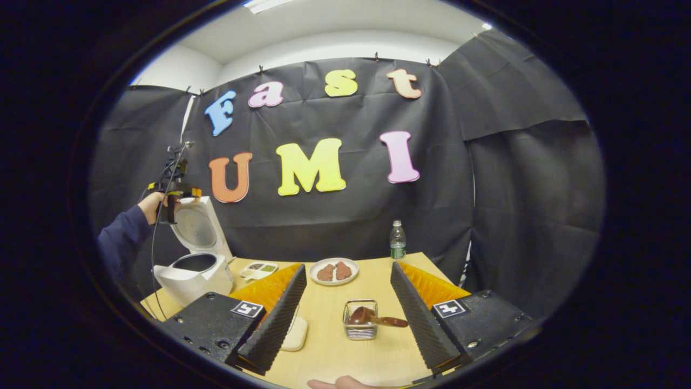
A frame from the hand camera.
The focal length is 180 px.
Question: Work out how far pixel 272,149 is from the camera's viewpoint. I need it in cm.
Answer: ~85.5 cm

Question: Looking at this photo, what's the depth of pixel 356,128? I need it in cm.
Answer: ~85.8 cm

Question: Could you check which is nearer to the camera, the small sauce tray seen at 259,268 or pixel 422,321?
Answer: pixel 422,321

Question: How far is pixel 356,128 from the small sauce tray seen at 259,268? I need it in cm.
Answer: ~92.6 cm

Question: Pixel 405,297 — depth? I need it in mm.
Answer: ~101 mm

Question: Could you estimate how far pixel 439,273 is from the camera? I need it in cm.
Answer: ~53.6 cm

